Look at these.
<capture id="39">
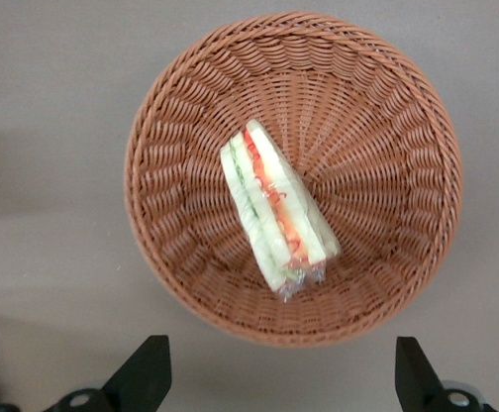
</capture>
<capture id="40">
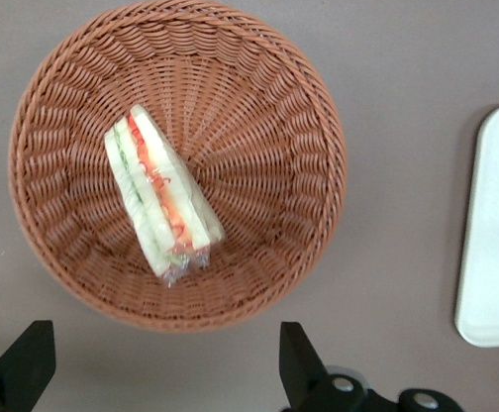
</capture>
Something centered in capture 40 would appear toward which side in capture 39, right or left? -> Right.
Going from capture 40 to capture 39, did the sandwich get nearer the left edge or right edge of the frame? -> Right edge.
